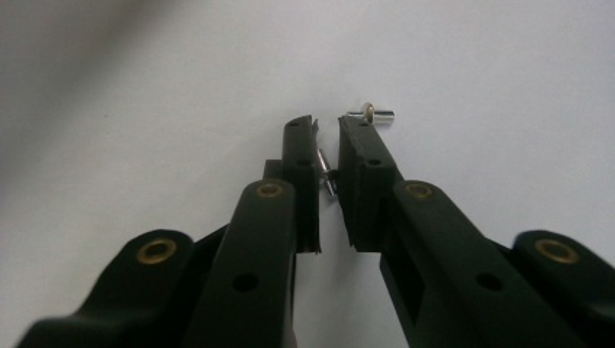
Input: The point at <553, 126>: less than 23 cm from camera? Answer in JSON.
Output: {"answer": true}
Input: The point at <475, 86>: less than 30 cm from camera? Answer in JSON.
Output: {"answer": true}
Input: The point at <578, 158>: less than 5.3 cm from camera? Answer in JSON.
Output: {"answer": false}
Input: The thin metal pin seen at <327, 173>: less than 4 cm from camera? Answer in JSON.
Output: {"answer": false}
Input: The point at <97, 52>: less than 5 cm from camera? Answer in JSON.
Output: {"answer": false}
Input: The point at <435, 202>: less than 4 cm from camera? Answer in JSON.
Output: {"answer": false}
